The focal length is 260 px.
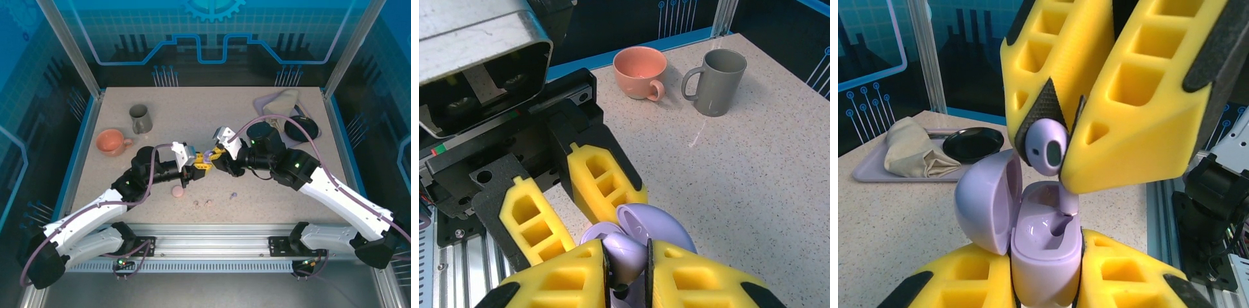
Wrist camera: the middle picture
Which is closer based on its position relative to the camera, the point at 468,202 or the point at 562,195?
the point at 468,202

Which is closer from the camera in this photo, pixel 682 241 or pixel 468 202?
pixel 682 241

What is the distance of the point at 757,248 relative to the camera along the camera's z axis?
39.3cm

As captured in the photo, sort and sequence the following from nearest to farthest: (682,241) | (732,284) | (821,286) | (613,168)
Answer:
1. (732,284)
2. (682,241)
3. (613,168)
4. (821,286)

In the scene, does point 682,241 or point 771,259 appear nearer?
point 682,241

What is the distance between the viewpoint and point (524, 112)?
0.128 metres

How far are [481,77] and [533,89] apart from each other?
26 millimetres

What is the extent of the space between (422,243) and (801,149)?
69.2cm

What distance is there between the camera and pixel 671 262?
0.071 meters

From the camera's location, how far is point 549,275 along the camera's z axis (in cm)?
6.7

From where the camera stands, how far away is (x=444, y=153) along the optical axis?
0.363ft

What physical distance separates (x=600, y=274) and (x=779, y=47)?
789 millimetres

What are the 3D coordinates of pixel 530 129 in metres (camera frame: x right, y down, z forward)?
(-0.046, -0.012, 0.126)

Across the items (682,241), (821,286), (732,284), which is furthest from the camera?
(821,286)

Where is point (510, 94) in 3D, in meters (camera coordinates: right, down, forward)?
(-0.042, -0.022, 0.096)

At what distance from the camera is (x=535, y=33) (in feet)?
0.231

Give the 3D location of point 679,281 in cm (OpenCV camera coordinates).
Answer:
(1.5, 3.4, 7.0)

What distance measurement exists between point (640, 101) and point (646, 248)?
0.536 meters

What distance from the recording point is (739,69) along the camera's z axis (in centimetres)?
50.2

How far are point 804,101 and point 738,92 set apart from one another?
14.9 centimetres

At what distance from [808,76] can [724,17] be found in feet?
1.021

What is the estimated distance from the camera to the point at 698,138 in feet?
1.732

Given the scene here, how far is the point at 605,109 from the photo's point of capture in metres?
0.583
